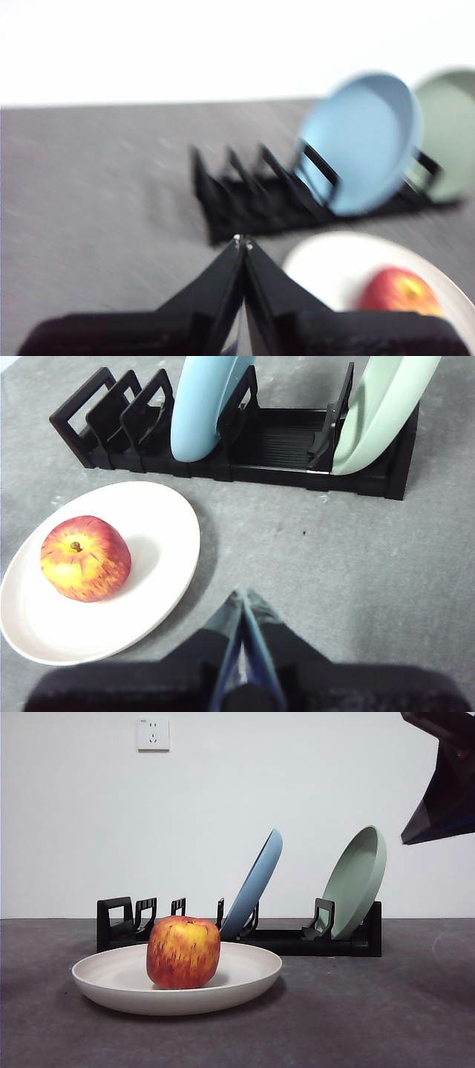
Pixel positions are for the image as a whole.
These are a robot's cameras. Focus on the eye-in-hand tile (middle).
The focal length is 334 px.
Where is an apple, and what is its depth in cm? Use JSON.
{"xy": [85, 558], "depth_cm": 27.0}
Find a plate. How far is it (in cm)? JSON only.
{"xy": [159, 542], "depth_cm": 34.5}
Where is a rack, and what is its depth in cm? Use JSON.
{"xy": [267, 448], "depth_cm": 39.6}
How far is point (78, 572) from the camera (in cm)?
26.8
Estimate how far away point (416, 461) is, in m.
0.339
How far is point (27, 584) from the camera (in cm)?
33.0
